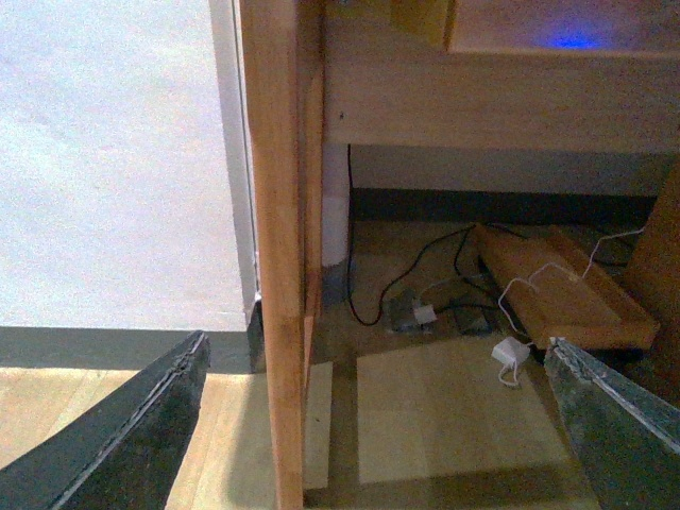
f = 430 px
Input: What is the Euclidean distance between the surface at (328, 463) and the surface at (231, 437) in inches? Answer in a sentence.
Output: Going straight from the surface at (328, 463) to the surface at (231, 437) covers 8.1 inches.
Input: Estimate depth: the surface at (153, 255). Give it in inches. Answer in a sentence.
Output: The surface at (153, 255) appears at a camera distance of 27.8 inches.
Input: Tell me the distance from the viewpoint to the surface at (328, 463). Give it in inches. Answer in a sentence.
Output: The surface at (328, 463) lies at roughly 28.9 inches from the camera.
Input: Note to self: check how much farther the surface at (345, 207) is from the camera than the surface at (51, 51). Give it in inches. Answer in a sentence.
Output: The distance from the camera to the surface at (345, 207) minus the distance to the surface at (51, 51) comes out to 11.0 inches.
Input: How far off is the surface at (345, 207) from the surface at (486, 387) in inches? Reply in plain English.
Output: Straight-line distance, the surface at (486, 387) to the surface at (345, 207): 19.1 inches.
